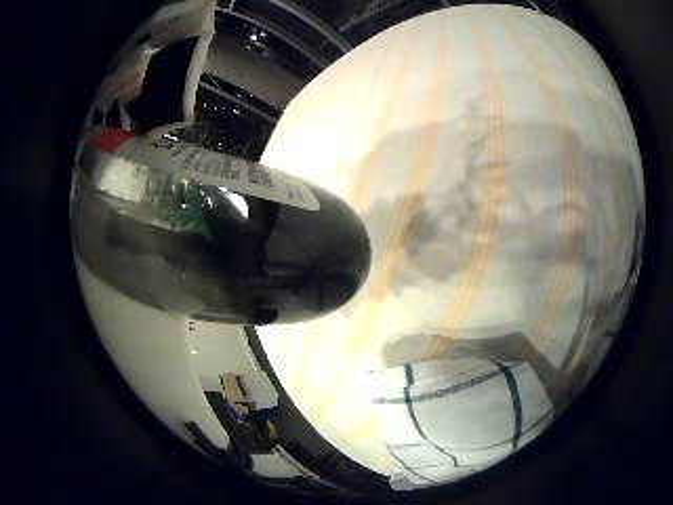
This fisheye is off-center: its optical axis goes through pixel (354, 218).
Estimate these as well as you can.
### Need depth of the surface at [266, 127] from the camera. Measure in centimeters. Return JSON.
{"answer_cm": 250.4}

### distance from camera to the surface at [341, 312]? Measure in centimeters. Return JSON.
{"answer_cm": 15.1}

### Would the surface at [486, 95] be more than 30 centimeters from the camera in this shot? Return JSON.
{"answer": false}

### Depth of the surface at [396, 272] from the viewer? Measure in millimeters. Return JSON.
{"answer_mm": 129}

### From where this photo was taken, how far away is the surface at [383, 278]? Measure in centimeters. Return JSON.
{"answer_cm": 13.4}

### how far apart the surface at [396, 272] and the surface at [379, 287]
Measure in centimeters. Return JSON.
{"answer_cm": 2.2}

